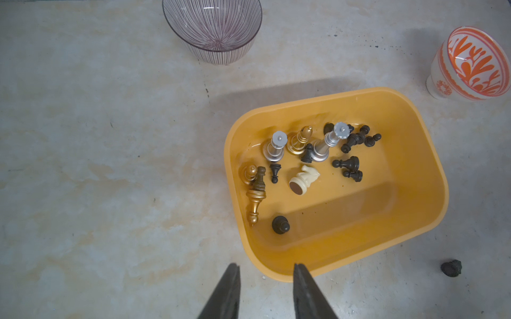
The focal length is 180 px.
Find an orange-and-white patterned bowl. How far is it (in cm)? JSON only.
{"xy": [471, 71], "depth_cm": 29.7}
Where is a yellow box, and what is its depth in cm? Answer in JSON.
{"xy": [348, 218], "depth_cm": 24.2}
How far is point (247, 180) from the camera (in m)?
0.224
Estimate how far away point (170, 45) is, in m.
0.256
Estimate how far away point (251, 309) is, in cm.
20.5
